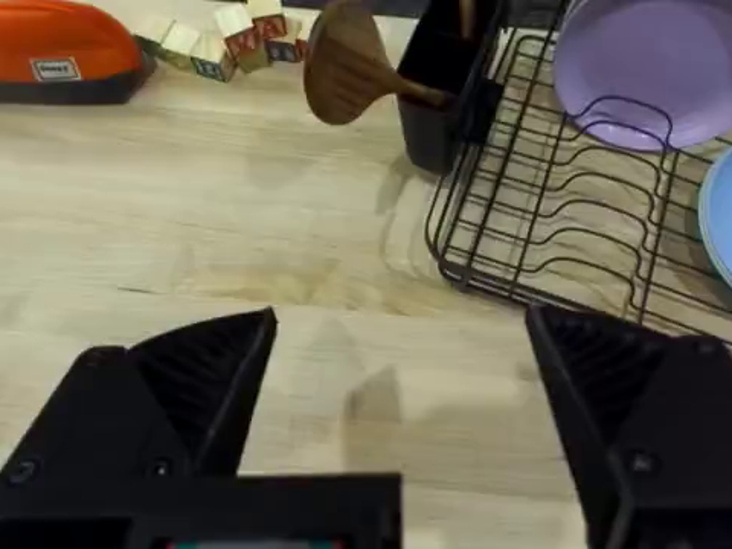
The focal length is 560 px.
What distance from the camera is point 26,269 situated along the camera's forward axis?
0.502 m

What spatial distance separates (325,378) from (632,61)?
0.378 meters

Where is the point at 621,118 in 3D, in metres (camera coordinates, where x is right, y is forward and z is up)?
(0.239, 0.508, 0.146)

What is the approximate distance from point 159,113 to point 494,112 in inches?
12.61

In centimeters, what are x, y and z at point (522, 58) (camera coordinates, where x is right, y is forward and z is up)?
(15.9, 55.8, 22.0)

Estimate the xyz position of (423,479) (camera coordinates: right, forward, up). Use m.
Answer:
(0.046, 0.442, -0.162)

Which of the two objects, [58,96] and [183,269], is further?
[58,96]

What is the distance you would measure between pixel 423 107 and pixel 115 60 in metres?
0.304

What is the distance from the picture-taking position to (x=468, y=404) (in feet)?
1.502

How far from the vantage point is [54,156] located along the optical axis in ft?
1.753

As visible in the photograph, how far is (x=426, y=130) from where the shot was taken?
42.1cm

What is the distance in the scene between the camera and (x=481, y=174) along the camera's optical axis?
52.0 cm

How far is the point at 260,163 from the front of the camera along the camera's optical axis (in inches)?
20.78

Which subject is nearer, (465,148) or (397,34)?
(465,148)

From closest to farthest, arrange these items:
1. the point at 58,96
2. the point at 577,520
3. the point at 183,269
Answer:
the point at 577,520 → the point at 183,269 → the point at 58,96

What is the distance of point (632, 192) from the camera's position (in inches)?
20.20

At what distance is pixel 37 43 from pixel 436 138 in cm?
35.5

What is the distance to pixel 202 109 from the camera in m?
0.546

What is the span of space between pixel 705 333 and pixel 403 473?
0.949 ft

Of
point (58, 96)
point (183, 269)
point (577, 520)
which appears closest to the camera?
point (577, 520)

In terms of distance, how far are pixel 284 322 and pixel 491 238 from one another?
19.9 cm

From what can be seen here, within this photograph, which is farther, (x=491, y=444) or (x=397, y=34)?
(x=397, y=34)

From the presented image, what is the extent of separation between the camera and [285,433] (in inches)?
17.93
